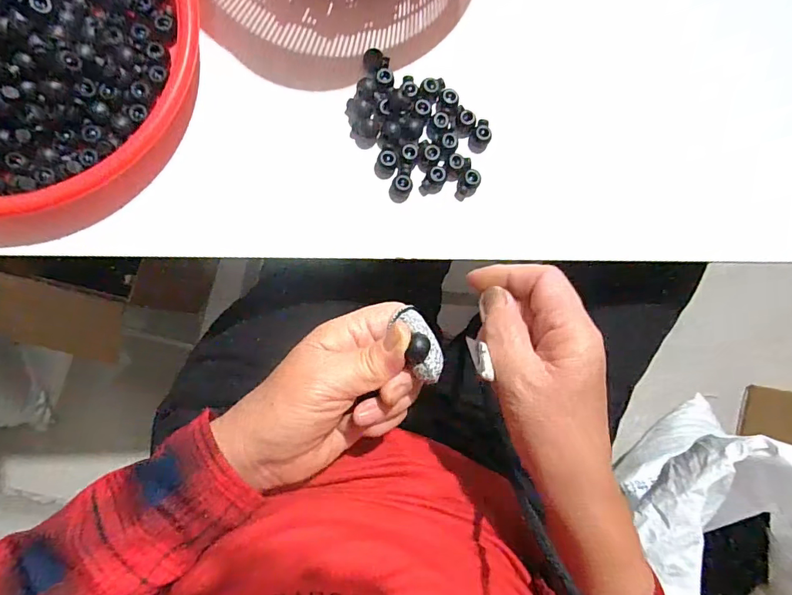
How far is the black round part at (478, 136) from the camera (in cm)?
34.1
